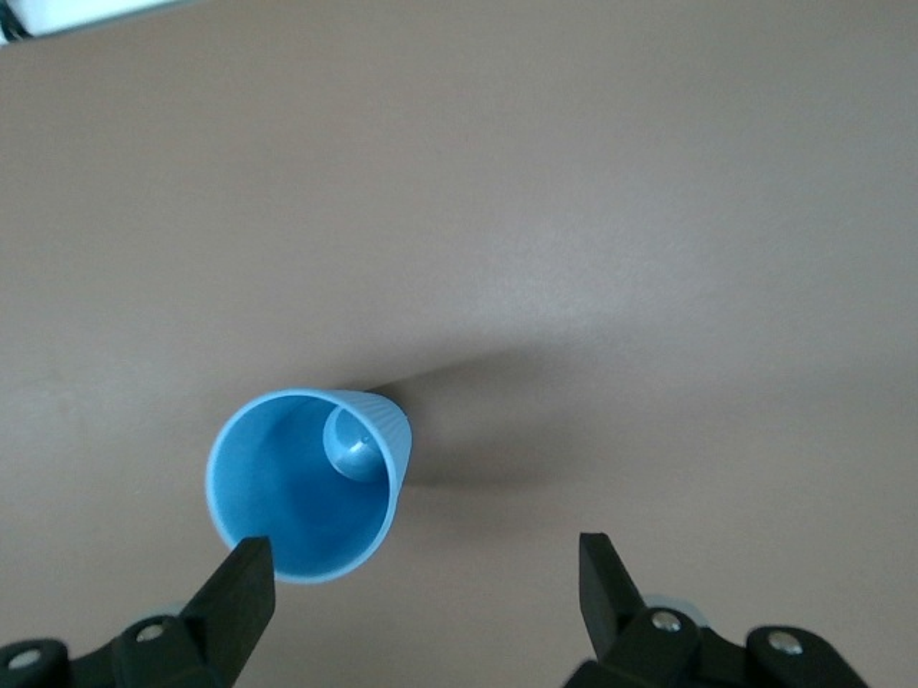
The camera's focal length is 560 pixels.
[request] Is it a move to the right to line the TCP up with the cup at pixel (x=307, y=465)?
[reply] No.
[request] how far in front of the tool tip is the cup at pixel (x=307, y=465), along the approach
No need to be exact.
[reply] 16 centimetres along the approach axis.
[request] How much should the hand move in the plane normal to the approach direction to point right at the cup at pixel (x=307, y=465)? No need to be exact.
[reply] Shift 8 centimetres to the left and 3 centimetres down.
